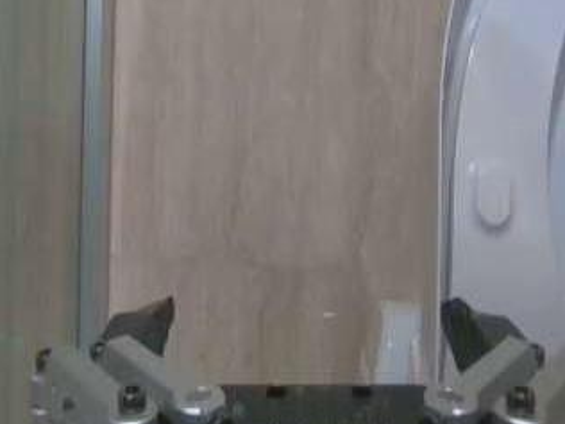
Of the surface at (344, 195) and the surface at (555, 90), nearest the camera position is the surface at (555, 90).
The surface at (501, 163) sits 49 centimeters from the camera.
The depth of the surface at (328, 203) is 83 centimeters.
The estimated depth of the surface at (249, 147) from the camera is 83 centimeters.
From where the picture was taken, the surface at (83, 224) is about 80 centimeters away.
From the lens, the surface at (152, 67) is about 83 centimeters away.
